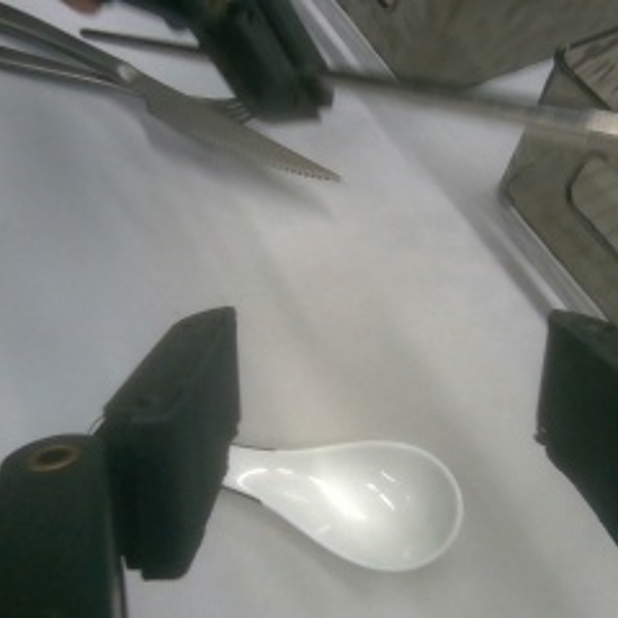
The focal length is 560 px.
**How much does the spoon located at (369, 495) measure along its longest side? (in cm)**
6.5 cm

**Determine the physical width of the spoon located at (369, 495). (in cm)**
3.7 cm

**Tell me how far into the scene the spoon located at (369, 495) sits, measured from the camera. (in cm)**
19.3 cm

